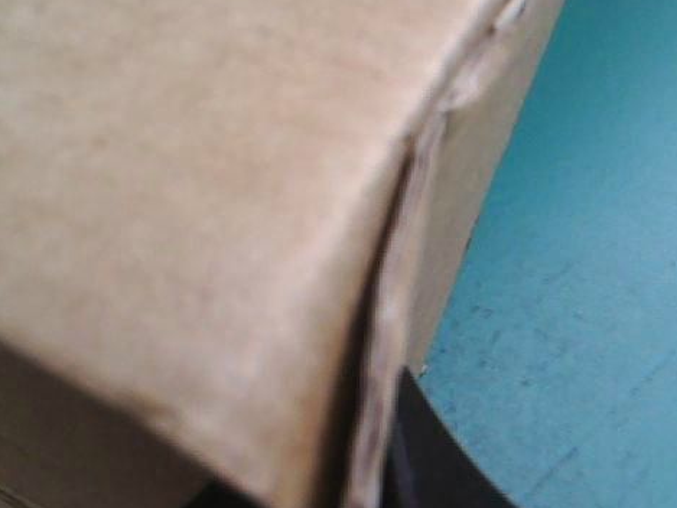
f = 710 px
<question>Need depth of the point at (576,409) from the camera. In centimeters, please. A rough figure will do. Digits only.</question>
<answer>24</answer>
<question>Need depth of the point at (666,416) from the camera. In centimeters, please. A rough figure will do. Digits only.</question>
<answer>24</answer>
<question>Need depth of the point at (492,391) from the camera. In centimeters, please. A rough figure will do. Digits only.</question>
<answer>24</answer>
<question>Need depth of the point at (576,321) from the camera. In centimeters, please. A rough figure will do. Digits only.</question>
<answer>25</answer>
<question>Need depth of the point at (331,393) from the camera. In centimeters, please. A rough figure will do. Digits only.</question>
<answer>10</answer>
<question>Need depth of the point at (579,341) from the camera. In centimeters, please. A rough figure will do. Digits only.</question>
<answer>25</answer>
